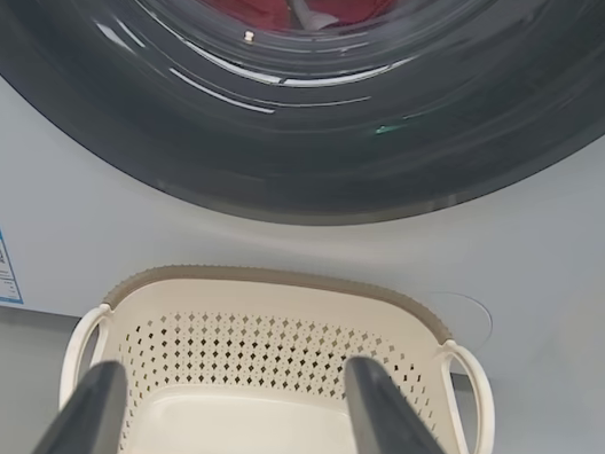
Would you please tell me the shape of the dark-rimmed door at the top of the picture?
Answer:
The door is round.
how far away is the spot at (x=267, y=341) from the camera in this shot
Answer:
around 19.1in
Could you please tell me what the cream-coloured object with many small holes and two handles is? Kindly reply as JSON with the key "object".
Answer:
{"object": "laundry basket"}
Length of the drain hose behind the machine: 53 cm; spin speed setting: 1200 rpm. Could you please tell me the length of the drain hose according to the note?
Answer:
The drain hose is 53 cm long.
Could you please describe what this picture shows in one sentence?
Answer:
An empty cream-coloured plastic basket sits in front of a white front-loading washing machine with a dark round door, with two blurry gripper fingers at the bottom edge.
